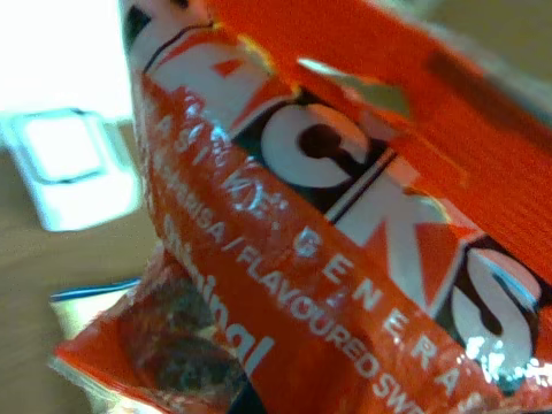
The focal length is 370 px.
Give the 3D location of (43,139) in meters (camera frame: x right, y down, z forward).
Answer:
(-0.253, -0.073, 0.422)

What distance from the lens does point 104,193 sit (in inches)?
17.63

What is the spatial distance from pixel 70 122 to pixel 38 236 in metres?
0.14

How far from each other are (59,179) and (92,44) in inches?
6.41

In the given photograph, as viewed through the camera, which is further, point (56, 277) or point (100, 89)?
point (100, 89)

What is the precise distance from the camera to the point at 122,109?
0.57m

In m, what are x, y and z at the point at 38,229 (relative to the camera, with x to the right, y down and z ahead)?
(-0.276, 0.026, 0.451)

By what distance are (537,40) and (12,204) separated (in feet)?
3.02

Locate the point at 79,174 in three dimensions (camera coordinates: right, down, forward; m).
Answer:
(-0.220, -0.037, 0.434)

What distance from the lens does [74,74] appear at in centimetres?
46.4

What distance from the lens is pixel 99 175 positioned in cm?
44.3

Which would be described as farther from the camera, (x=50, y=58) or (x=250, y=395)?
(x=50, y=58)

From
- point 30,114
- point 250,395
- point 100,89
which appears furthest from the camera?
point 100,89

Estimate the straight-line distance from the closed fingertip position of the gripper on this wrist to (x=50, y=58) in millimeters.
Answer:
466

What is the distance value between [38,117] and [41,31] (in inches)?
3.50

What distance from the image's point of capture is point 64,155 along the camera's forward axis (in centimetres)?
43.0

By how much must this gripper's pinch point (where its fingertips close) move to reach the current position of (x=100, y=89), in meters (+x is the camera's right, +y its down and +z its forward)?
(-0.237, -0.190, 0.414)

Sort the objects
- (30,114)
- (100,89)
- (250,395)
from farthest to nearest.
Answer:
(100,89)
(30,114)
(250,395)

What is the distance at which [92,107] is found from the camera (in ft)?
1.73

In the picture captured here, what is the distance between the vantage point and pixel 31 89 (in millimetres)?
448

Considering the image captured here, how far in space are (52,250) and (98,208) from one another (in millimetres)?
67

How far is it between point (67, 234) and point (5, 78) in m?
0.18

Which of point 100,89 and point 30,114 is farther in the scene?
point 100,89

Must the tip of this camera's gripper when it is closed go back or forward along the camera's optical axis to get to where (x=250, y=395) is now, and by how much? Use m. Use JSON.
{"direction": "back", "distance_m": 0.035}

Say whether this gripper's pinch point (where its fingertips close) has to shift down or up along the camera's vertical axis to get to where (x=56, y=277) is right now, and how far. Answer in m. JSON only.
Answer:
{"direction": "down", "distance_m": 0.045}

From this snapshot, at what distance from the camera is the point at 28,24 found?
0.39 metres

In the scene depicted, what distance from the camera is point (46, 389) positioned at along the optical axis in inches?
14.88
